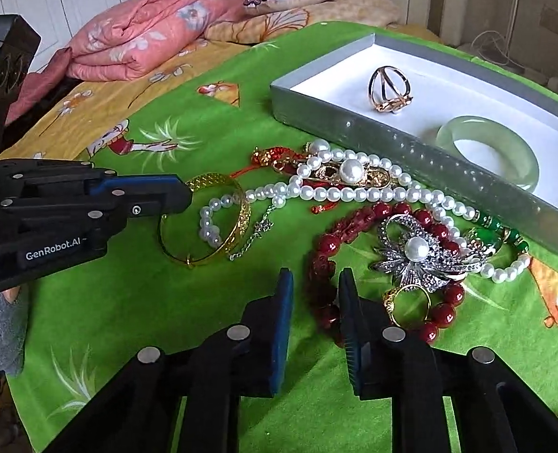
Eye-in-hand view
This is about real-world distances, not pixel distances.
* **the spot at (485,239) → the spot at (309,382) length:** 11.5cm
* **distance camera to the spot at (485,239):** 12.7cm
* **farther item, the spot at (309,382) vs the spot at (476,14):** the spot at (476,14)
